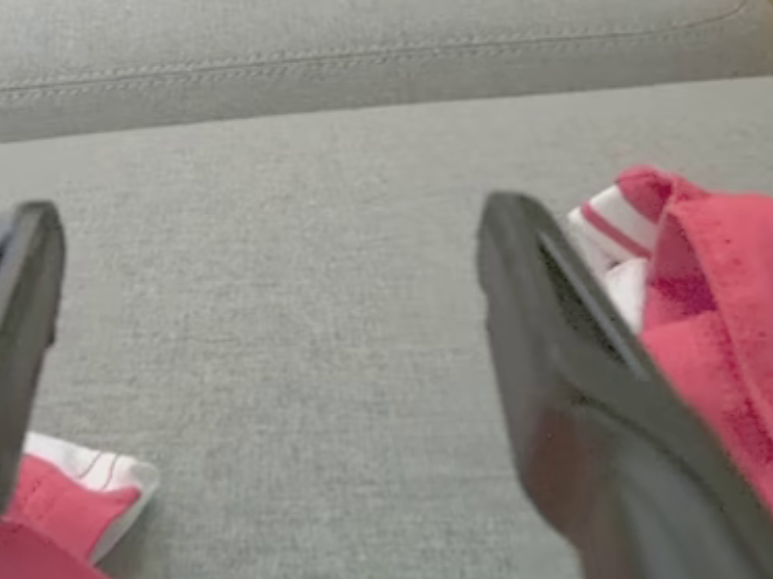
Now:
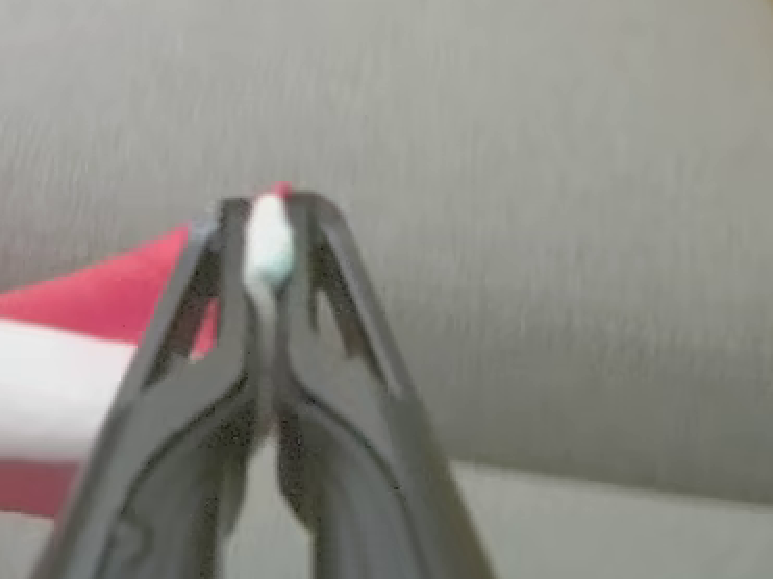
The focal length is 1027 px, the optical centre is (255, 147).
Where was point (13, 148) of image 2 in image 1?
[44, 20]
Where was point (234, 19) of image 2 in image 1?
out of view
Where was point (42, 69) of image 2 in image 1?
out of view
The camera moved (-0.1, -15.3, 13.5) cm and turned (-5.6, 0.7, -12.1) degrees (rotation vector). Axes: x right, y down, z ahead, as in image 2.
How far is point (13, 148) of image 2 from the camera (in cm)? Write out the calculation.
Same point in image 1: (44, 20)
Lens distortion: small
Corrected for the turn = (44, 20) rotated by (5.6, -0.7, 12.1) degrees = (70, -127)
Parallax in y = -127 − 148 = -275 px
Pixels from centre = -127 − 147 = -274 px
Depth = (focal length × move down − pixels from centre × move ahead) / parallax = (1027 × (-15.3) − (-274) × 13.5) / (-275) = (-15713.1 − (-3699)) / (-275) = -12014.1 / (-275) = 43.7 cm
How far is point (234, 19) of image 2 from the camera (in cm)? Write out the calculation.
Same point in image 1: out of view, so can't triangulate
Depth by eye ≈ 51.1 cm
